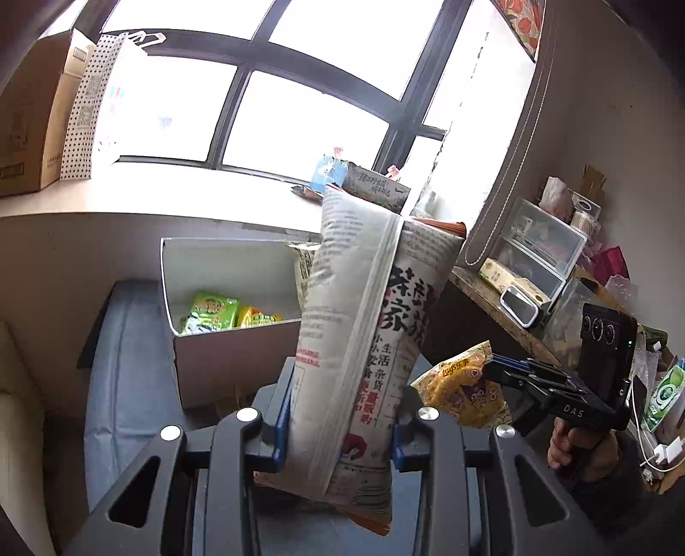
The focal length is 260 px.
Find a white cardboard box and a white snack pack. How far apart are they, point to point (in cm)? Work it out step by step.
White cardboard box: pixel (215, 365), depth ≈ 24.0 cm
White snack pack: pixel (381, 269), depth ≈ 8.2 cm
Difference across the image ≈ 15.9 cm
Depth difference = 24.0 − 8.2 = 15.8 cm
Distance = √(difference across the image² + depth difference²) = √(15.9² + 15.8²) = 22.4 cm
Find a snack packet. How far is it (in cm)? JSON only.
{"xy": [212, 313], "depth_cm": 35.9}
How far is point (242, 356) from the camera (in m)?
0.26
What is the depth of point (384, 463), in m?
0.08
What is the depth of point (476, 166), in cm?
73.4
